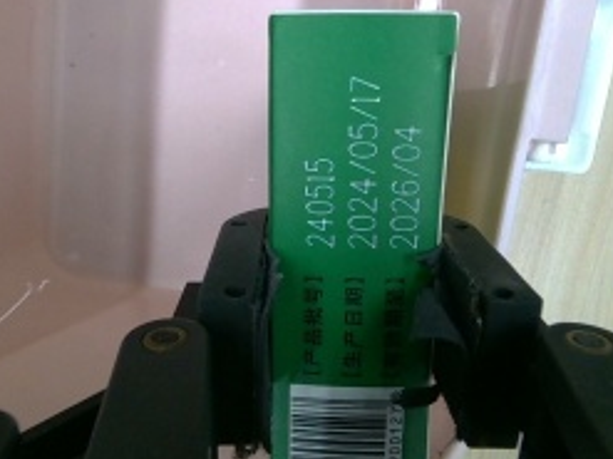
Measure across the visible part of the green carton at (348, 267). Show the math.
True span ≈ 2.8 cm
Edge pixels: (267, 265), (433, 271)
Apparent span = sqrt((433 - 267)^2 + (271 - 265)^2) = 166 px
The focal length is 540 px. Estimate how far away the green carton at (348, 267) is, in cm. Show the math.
Distance = focal length * true span / apparent span = 540 * 2.8 / 166 = 9.1 cm
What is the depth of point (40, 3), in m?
0.22
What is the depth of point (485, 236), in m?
0.10
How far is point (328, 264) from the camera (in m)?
0.09
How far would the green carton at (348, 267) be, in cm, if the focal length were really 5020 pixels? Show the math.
Distance = focal length * true span / apparent span = 5020 * 2.8 / 166 = 84.7 cm
